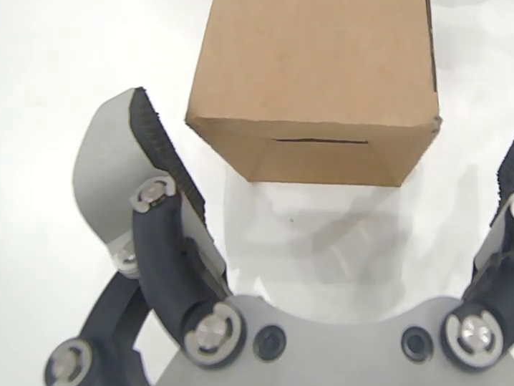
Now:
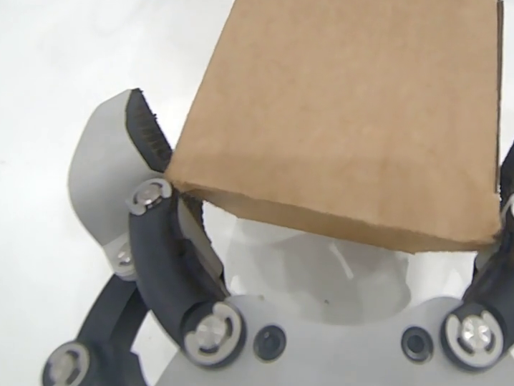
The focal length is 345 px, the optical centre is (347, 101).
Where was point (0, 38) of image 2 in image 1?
[43, 19]
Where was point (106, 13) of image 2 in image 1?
[132, 0]
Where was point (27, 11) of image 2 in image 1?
out of view
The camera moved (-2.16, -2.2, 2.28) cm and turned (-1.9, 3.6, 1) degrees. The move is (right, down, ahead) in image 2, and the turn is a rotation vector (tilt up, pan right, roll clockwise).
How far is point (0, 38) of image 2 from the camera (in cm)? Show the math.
Same point in image 1: (43, 19)
Lens distortion: too large to triangulate
Depth ≈ 17.7 cm
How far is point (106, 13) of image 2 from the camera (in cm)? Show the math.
Same point in image 1: (132, 0)
Lens distortion: too large to triangulate
Depth ≈ 18.9 cm
